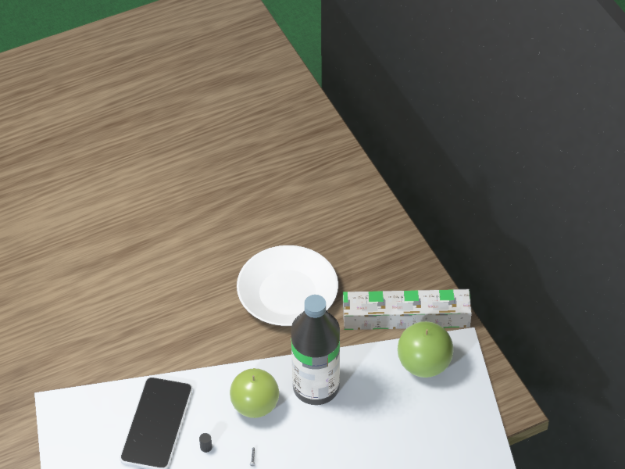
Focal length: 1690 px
the depth at pixel (x=358, y=291)? Measure in m. Round it. Just the number.
=> 2.5
Find the depth of the bottle at pixel (x=316, y=352). Measure in m. Round it. Just the number.
=> 2.3
Find the distance between the box at pixel (x=405, y=309) and the camera. Measure in m. Round it. Just the number.
=> 2.5
How far would I have to move to get from the box at pixel (x=405, y=309) to the bottle at pixel (x=316, y=352) in a straight line? Measure in m. Round it. Just the number.
=> 0.2
